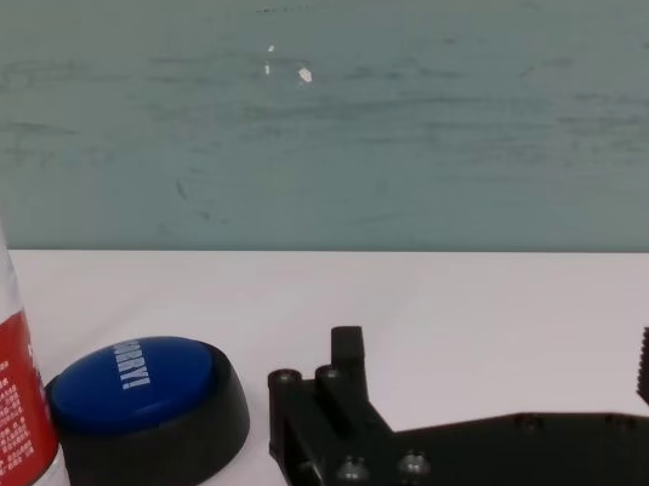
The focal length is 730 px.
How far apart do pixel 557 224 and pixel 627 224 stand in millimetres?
42

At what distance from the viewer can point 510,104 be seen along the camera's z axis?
45.5cm

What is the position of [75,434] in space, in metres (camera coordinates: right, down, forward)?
(-0.092, 0.071, 0.275)

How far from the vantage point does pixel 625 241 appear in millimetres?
470

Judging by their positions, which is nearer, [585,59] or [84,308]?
[585,59]

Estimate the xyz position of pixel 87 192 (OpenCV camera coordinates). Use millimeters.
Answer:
(-180, -39, 561)

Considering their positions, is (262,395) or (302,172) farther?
(302,172)

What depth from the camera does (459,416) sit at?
31.6 cm

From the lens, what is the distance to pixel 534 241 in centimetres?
48.4

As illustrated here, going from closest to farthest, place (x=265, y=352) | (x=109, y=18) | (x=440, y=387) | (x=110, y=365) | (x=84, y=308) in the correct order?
1. (x=110, y=365)
2. (x=440, y=387)
3. (x=265, y=352)
4. (x=84, y=308)
5. (x=109, y=18)

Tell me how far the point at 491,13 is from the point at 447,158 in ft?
0.303

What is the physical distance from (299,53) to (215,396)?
26.3 centimetres

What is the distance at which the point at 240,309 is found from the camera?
1.450ft

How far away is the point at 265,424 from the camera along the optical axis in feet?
1.065

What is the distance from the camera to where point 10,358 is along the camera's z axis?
8.92 inches

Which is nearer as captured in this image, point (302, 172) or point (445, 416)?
point (445, 416)

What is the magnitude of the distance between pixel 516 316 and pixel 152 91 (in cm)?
29.3

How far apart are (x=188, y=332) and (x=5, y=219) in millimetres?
257

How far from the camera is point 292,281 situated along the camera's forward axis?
47.3cm

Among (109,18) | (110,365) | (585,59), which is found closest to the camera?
(110,365)

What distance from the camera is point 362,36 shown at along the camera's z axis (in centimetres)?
46.4

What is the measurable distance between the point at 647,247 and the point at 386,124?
0.183 meters

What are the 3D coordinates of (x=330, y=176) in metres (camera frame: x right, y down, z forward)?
(0.004, -0.046, 0.503)
